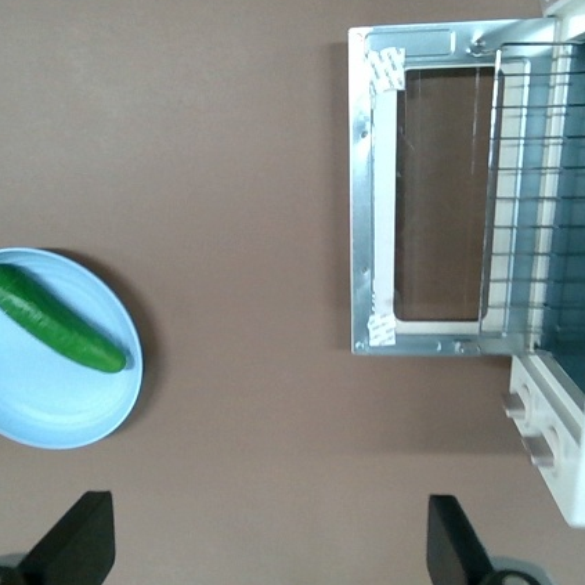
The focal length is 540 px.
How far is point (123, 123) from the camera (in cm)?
50.0
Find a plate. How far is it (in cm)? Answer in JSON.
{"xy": [49, 401], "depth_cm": 59.6}
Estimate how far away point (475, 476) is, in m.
0.600
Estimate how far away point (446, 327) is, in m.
0.507
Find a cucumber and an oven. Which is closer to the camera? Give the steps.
Cucumber: at (8, 284), depth: about 52.3 cm
Oven: at (552, 199), depth: about 45.6 cm
Comparison: 45.6 < 52.3
Closer: oven
